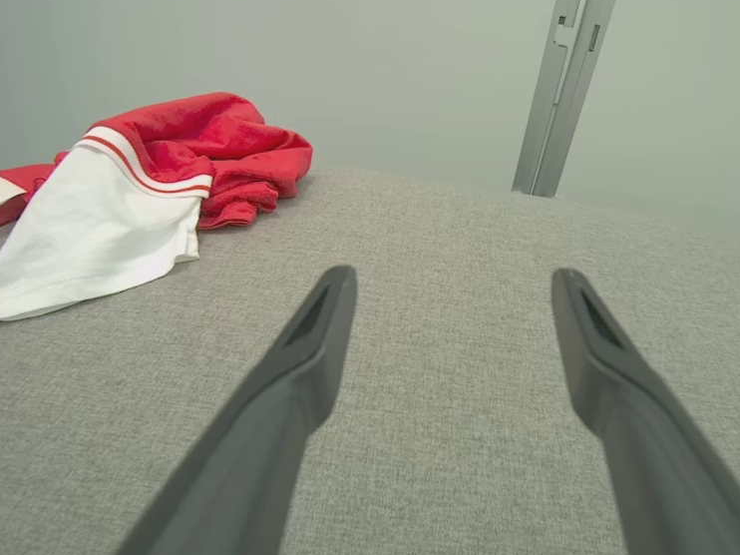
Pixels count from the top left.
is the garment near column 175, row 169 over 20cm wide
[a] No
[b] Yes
[a] No
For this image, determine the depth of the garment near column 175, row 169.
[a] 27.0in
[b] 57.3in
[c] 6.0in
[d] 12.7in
[d] 12.7in
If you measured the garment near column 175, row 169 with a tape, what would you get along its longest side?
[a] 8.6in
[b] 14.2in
[a] 8.6in
